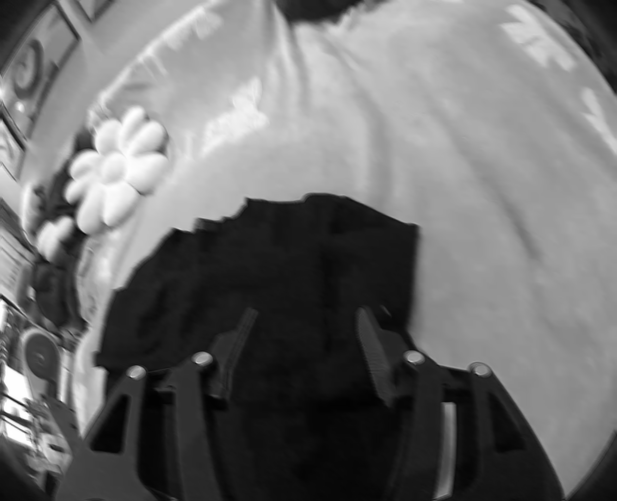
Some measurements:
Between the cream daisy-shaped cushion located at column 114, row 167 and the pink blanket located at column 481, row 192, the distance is 99.5 cm.
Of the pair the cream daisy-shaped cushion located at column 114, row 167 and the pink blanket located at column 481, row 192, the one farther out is the cream daisy-shaped cushion.
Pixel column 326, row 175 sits 26.8 cm from the camera.
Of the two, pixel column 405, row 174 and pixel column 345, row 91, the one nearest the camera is pixel column 405, row 174.
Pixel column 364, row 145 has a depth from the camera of 28.2 cm.
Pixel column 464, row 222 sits 18.4 cm from the camera.
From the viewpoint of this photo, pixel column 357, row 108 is 33.1 cm away.
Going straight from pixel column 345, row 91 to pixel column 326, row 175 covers 23.1 cm.
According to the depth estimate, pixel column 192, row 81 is 56.8 cm from the camera.
